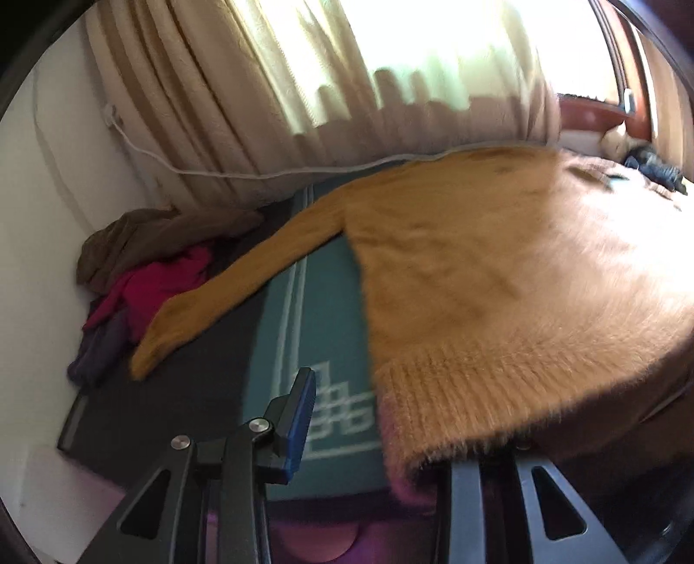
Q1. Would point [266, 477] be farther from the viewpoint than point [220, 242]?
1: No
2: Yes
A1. 1

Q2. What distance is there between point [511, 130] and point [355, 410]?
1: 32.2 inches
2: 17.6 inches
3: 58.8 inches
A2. 1

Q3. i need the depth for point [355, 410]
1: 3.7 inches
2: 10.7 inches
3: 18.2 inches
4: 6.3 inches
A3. 4

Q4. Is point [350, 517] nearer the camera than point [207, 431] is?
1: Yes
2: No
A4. 1

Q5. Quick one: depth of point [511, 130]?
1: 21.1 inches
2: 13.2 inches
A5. 1

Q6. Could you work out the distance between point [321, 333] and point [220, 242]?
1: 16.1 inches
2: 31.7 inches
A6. 1

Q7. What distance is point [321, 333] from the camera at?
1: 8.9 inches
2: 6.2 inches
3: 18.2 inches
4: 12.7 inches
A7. 1

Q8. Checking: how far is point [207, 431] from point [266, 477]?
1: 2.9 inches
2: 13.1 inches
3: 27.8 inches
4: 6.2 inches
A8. 4

